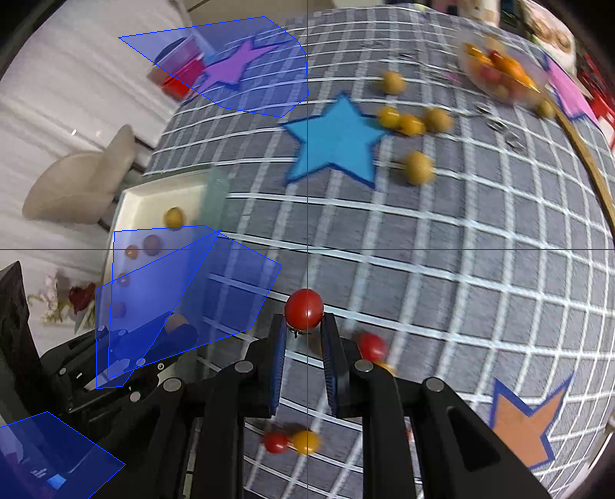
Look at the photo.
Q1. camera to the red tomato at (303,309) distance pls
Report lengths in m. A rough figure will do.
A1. 0.12

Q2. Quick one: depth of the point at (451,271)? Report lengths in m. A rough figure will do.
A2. 0.15

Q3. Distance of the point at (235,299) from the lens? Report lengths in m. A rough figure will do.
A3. 0.21

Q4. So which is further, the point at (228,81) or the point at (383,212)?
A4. point at (228,81)

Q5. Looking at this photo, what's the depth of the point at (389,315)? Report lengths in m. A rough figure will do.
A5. 0.16

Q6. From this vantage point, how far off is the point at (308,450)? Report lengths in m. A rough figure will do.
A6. 0.14

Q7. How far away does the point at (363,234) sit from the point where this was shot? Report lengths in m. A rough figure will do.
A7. 0.18

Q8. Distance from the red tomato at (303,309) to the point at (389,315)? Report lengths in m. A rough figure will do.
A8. 0.08

